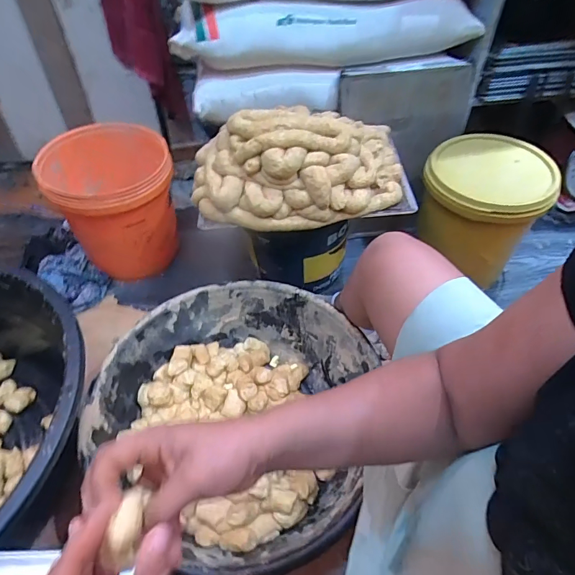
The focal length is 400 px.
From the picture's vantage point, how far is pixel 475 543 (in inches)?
12.76

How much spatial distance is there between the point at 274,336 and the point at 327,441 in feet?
2.065

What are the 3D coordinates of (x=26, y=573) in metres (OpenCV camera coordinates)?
(-0.285, 0.312, 0.434)

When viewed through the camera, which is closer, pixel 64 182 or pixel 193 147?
pixel 64 182

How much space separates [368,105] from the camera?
3.218ft

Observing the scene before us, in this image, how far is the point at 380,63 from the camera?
95.4 centimetres

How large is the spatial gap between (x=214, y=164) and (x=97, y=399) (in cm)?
50.5

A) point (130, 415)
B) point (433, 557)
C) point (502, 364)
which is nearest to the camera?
point (502, 364)

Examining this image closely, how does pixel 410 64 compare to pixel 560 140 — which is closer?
pixel 410 64

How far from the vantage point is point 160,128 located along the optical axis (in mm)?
1372

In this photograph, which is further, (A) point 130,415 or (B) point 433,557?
(A) point 130,415

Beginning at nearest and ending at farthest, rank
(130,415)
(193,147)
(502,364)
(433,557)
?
(502,364) < (433,557) < (130,415) < (193,147)

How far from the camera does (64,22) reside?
1.159 metres

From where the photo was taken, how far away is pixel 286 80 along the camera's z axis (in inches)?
37.67

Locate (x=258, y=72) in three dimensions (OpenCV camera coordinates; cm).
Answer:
(-6.8, -50.4, 93.4)

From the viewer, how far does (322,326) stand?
2.908 feet

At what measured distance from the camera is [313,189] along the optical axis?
0.750m

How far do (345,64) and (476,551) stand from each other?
3.146ft

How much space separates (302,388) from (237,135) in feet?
1.837

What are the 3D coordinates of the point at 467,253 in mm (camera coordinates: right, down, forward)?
(452, -87, 1000)

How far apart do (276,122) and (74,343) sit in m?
0.558

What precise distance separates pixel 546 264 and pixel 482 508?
998 millimetres

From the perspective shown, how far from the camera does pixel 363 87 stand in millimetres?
948
